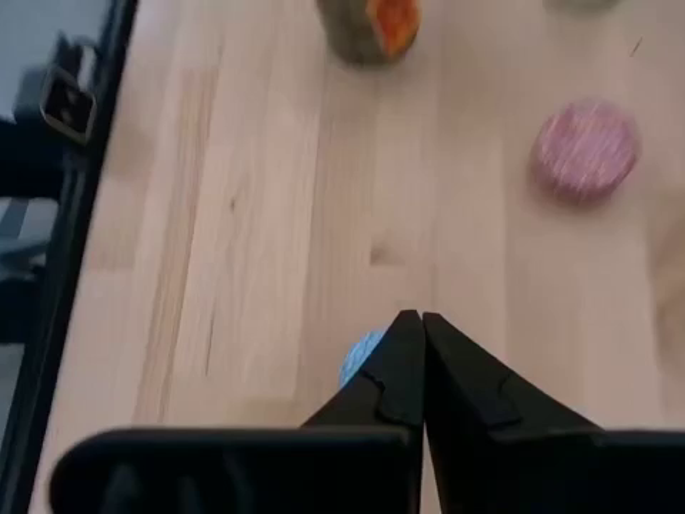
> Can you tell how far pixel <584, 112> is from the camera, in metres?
0.287 metres
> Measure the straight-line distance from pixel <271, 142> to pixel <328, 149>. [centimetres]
4.9 centimetres
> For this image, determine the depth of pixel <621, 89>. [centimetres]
32.4 centimetres
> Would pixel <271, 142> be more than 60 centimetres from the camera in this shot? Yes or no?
no
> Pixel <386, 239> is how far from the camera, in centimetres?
33.5 centimetres
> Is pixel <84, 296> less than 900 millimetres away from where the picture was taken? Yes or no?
yes
